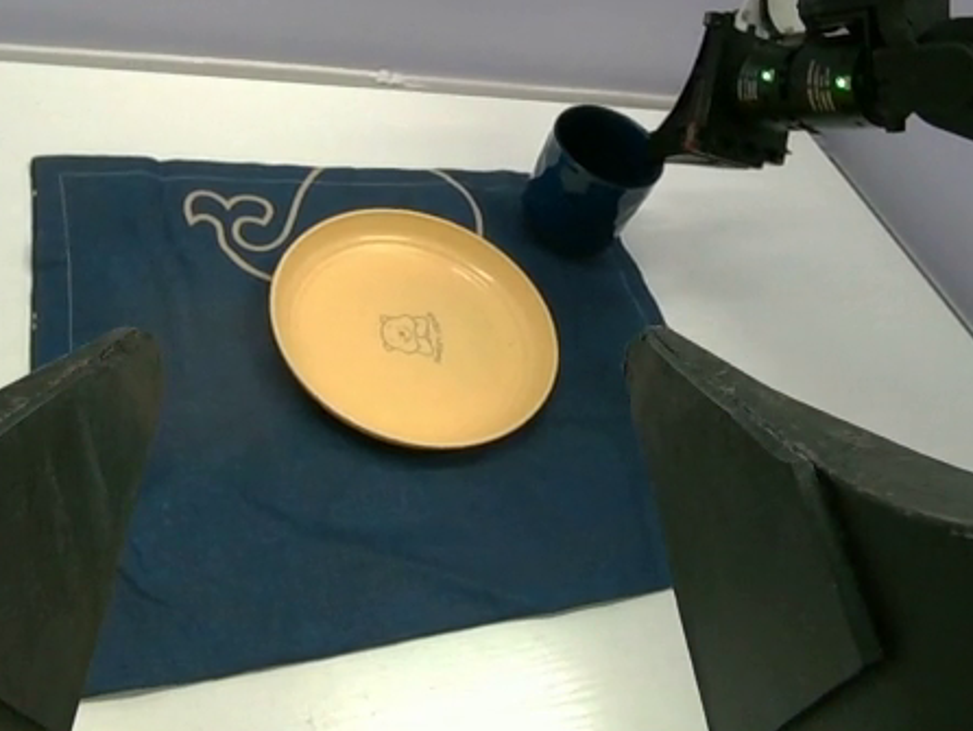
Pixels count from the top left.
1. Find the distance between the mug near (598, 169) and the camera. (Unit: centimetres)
67.4 cm.
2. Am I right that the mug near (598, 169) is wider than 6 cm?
Yes.
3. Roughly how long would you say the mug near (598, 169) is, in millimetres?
116 mm.
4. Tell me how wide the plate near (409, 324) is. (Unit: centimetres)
19.7 cm.
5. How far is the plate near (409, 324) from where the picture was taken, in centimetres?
59.1 cm.
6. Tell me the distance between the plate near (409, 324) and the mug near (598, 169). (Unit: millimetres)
205 mm.
